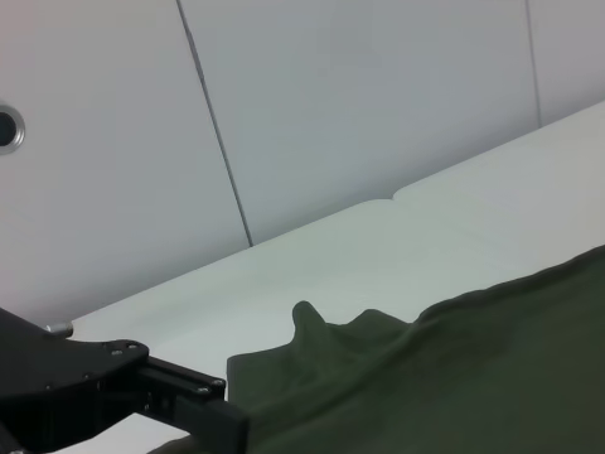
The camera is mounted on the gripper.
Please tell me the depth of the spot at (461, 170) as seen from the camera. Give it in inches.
approx. 34.2 in
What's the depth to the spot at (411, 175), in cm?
approx. 89.9 cm
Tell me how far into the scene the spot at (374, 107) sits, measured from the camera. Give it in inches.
approx. 33.7 in
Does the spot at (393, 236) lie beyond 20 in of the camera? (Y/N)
Y
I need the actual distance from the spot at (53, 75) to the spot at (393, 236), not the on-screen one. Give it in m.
approx. 0.357 m
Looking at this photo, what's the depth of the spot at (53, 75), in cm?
approx. 71.5 cm
